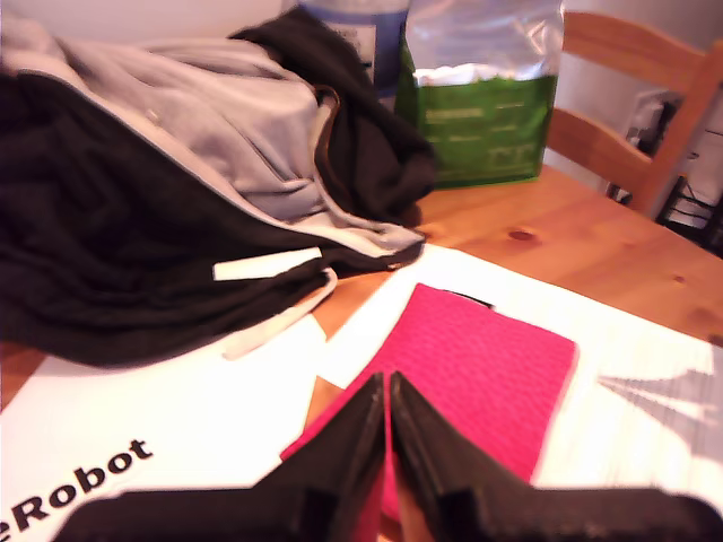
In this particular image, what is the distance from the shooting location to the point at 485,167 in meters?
0.623

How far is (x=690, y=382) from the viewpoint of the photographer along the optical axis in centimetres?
40.3

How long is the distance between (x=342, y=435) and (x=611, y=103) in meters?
1.163

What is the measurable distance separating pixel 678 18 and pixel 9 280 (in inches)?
47.66

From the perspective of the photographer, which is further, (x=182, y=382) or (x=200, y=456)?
(x=182, y=382)

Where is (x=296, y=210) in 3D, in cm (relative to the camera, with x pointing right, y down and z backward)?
(-7.5, -6.8, -52.3)

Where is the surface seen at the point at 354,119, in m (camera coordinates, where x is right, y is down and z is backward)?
(-0.016, -0.168, -0.544)

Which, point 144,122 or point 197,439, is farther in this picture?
point 144,122

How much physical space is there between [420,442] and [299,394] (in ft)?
0.986

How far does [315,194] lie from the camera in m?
0.527

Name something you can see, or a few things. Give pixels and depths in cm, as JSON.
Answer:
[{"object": "wooden chair", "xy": [674, 138], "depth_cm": 62.3}]

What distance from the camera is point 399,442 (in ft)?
0.344

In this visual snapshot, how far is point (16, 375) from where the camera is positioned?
38.8 cm

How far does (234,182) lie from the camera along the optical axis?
48.1 centimetres

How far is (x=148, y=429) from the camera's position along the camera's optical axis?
1.166ft

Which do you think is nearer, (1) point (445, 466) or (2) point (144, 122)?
(1) point (445, 466)

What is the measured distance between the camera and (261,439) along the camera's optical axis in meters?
0.352

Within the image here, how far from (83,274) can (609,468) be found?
0.404 m
